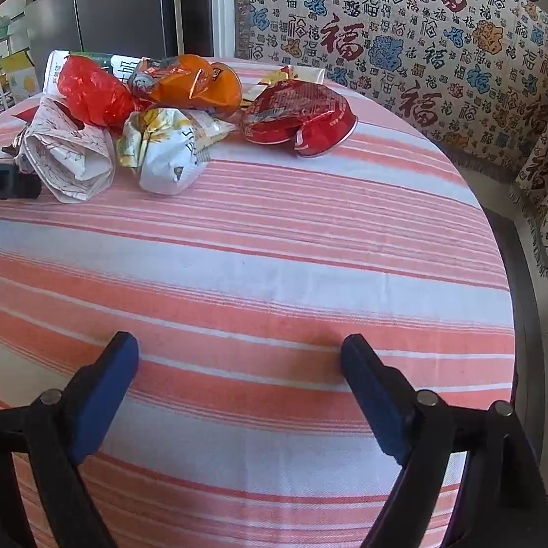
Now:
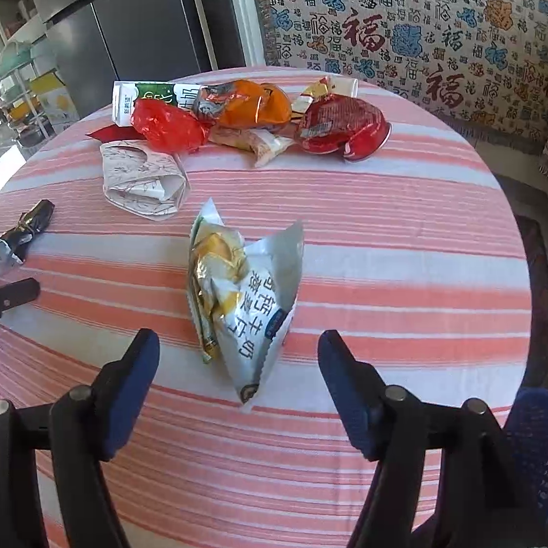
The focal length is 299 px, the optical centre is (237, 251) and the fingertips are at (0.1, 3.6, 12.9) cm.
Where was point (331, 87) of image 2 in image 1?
[293, 76]
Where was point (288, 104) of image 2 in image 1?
[238, 89]
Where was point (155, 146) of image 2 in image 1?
[77, 112]
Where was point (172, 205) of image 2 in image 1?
[83, 188]
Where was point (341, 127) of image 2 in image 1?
[294, 112]
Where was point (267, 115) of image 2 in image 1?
[208, 95]
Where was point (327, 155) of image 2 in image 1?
[274, 147]
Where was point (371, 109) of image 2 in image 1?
[335, 96]
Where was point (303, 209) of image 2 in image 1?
[234, 207]
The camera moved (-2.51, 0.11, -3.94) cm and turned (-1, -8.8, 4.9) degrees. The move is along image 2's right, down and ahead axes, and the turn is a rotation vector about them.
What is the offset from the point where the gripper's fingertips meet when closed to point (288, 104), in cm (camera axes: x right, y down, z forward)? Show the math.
Same point in image 1: (238, 89)
Lens distortion: too large to triangulate
Depth ≈ 23.8 cm
Right of the camera ≈ 4.5 cm
Down from the camera ≈ -13.0 cm
From the fingertips = (right, down, depth) - fingertips = (4.5, -13.0, 23.8) - (0.1, 3.6, 12.9) = (4.4, -16.6, 10.9) cm
Between the fingers? no
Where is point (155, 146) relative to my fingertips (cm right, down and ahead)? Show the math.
Same point in image 1: (77, 112)
Lens distortion: too large to triangulate
Depth ≈ 21.6 cm
Right of the camera ≈ -6.3 cm
Down from the camera ≈ -8.2 cm
From the fingertips = (right, down, depth) - fingertips = (-6.3, -8.2, 21.6) - (0.1, 3.6, 12.9) = (-6.4, -11.8, 8.7) cm
Between the fingers? no
